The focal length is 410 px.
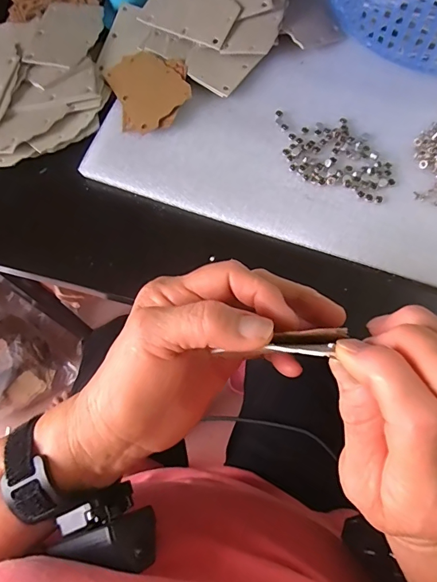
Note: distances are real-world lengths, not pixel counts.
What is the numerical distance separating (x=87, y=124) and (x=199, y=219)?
0.128m

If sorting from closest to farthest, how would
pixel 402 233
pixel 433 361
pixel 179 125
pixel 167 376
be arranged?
pixel 433 361
pixel 167 376
pixel 402 233
pixel 179 125

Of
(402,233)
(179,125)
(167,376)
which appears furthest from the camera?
(179,125)

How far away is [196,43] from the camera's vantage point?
0.359 m

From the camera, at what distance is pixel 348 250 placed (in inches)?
12.14

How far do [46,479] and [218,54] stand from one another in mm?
346

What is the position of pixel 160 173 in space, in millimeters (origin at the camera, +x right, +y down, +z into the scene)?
(-46, -94, 330)

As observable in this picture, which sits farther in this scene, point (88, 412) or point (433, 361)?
point (88, 412)

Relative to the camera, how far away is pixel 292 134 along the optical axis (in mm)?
340

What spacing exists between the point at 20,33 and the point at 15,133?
11.4cm

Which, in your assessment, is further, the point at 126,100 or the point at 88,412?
the point at 126,100

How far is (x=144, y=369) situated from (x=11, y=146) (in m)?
0.241

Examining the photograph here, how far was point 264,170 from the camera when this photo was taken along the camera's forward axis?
1.081 ft

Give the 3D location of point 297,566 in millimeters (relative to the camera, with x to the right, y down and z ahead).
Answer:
(49, 170, 256)

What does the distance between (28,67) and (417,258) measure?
0.356 metres

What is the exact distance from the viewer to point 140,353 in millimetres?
203

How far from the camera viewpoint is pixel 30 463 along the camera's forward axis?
22.4cm

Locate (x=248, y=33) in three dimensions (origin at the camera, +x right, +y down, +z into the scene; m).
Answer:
(0.025, -0.222, 0.357)

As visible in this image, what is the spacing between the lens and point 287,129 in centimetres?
34.1

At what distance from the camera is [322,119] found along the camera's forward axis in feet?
1.133

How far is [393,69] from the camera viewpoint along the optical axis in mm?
361

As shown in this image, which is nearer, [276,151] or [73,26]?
[276,151]

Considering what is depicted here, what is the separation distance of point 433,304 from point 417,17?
0.211 meters
